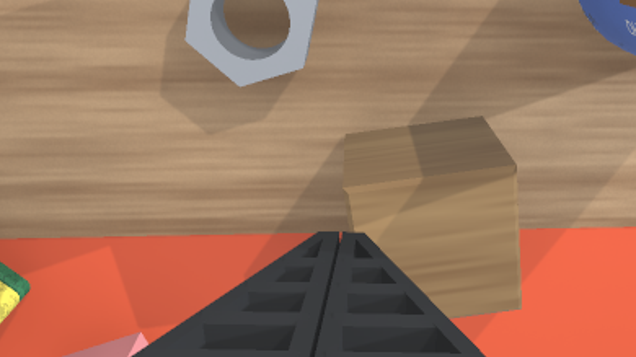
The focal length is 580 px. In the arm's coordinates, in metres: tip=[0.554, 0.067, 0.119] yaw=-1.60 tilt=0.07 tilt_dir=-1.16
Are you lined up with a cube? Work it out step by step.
Cube: at (441, 211)
Spot straight below the gripper: (344, 143)
Error right in the picture ≈ 0.025 m
Error up in the picture ≈ -0.003 m
Picture right, in the arm's axes = (cos(yaw), sin(yaw)) = (cos(-1.60), sin(-1.60)) = (-0.029, -1.000)
Picture up, in the arm's axes = (-sin(yaw), cos(yaw)) = (1.000, -0.029)
Move = error right * picture right + error up * picture up = 0.025 * (-0.029, -1.000) + (-0.003) * (1.000, -0.029) = (-0.004, -0.025) m
Target = tip + move = (0.554, 0.067) + (-0.004, -0.025) = (0.550, 0.042) m
Distance to move = sqrt((-0.004)^2 + (-0.025)^2) = 0.025 m
Lined up (within 0.02 m)? 0.025 >= 0.02, so no
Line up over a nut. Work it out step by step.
Nut: at (217, 31)
Spot straight below the gripper: (344, 143)
Error right in the picture ≈ -0.034 m
Error up in the picture ≈ 0.037 m
Picture right, in the arm's axes = (cos(yaw), sin(yaw)) = (cos(-1.60), sin(-1.60)) = (-0.029, -1.000)
Picture up, in the arm's axes = (-sin(yaw), cos(yaw)) = (1.000, -0.029)
Move = error right * picture right + error up * picture up = -0.034 * (-0.029, -1.000) + 0.037 * (1.000, -0.029) = (0.038, 0.033) m
Target = tip + move = (0.554, 0.067) + (0.038, 0.033) = (0.592, 0.100) m
Distance to move = sqrt(0.038^2 + 0.033^2) = 0.050 m
Lined up before moving (within 0.02 m)? 0.050 >= 0.02, so no
